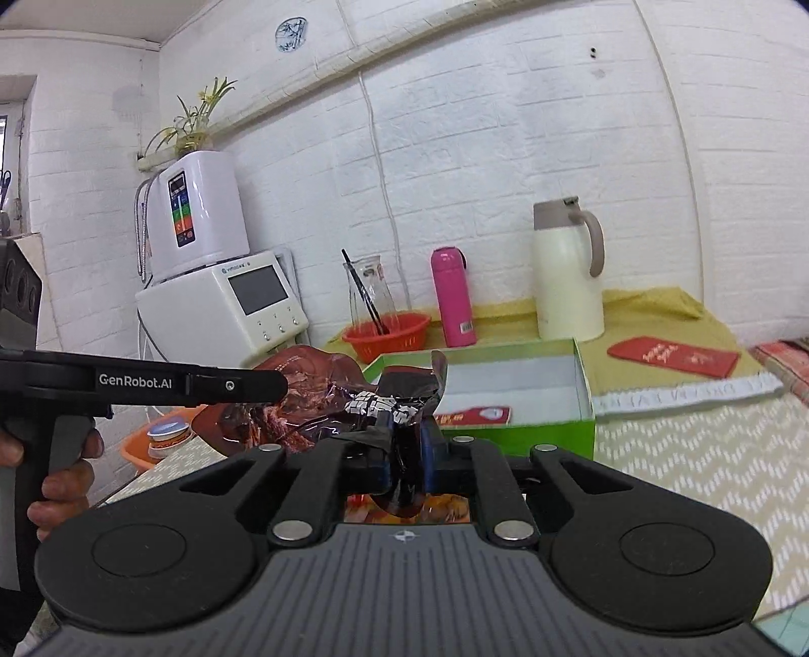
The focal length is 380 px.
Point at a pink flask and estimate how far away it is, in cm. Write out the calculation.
Position in the image: (448, 261)
Edges: (437, 299), (469, 294)
Apparent size = √((469 − 437)² + (299 − 294)²) = 32 px
Actual size ≈ 6.2 cm
Distance from the camera = focal length × actual size ÷ apparent size = 380 × 6.2 ÷ 32 = 73.6 cm
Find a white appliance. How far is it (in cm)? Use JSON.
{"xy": [223, 316], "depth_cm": 76.3}
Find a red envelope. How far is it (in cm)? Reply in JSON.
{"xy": [714, 363], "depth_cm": 40.3}
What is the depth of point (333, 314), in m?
0.95
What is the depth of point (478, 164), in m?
0.72
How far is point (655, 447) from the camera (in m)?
0.30
